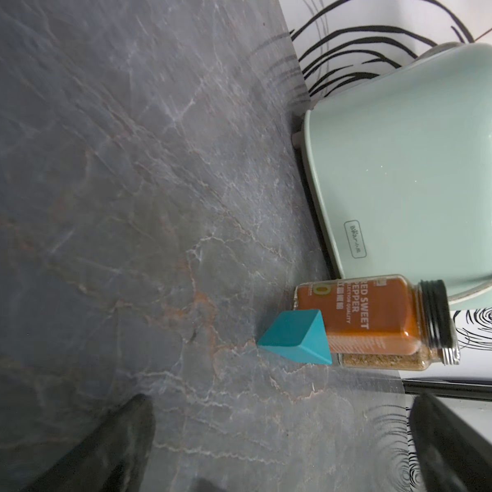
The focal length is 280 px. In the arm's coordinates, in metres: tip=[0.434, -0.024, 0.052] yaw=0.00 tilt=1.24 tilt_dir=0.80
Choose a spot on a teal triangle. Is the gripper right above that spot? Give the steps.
Teal triangle: at (295, 337)
Spot straight below the gripper: (181, 392)
Error right in the image ≈ 0.061 m
Error up in the image ≈ 0.020 m
Image right, in the arm's axes = (cos(yaw), sin(yaw)) = (cos(0.00), sin(0.00)) = (1.000, 0.000)
Image up, in the arm's axes = (-sin(yaw), cos(yaw)) = (0.000, 1.000)
Move = error right × image right + error up × image up = 0.061 × (1.000, 0.000) + 0.020 × (0.000, 1.000) = (0.061, 0.020) m
Target = tip + move = (0.434, -0.024) + (0.061, 0.020) = (0.495, -0.004) m
Distance to move = √(0.061² + 0.020²) = 0.064 m
Lined up (within 0.02 m)? 0.064 ≥ 0.02, so no
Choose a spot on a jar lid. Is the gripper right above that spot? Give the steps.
Jar lid: at (443, 337)
Spot straight below the gripper: (181, 392)
Error right in the image ≈ 0.107 m
Error up in the image ≈ 0.019 m
Image right, in the arm's axes = (cos(yaw), sin(yaw)) = (cos(0.00), sin(0.00)) = (1.000, 0.000)
Image up, in the arm's axes = (-sin(yaw), cos(yaw)) = (0.000, 1.000)
Move = error right × image right + error up × image up = 0.107 × (1.000, 0.000) + 0.019 × (0.000, 1.000) = (0.107, 0.019) m
Target = tip + move = (0.434, -0.024) + (0.107, 0.019) = (0.541, -0.005) m
Distance to move = √(0.107² + 0.019²) = 0.109 m
Lined up (within 0.02 m)? 0.109 ≥ 0.02, so no
